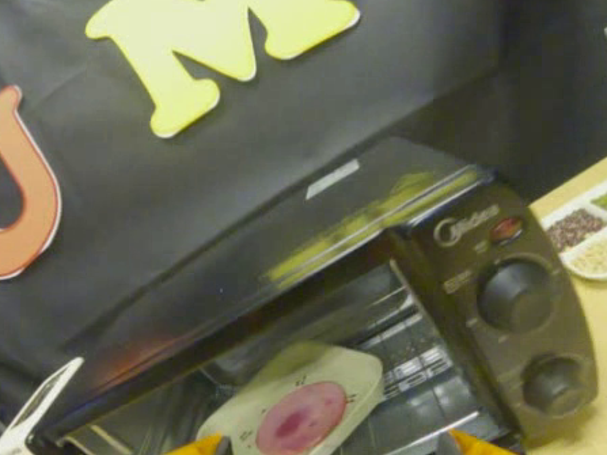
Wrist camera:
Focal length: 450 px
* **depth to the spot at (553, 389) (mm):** 188
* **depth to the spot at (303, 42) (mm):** 593
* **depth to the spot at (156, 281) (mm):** 649
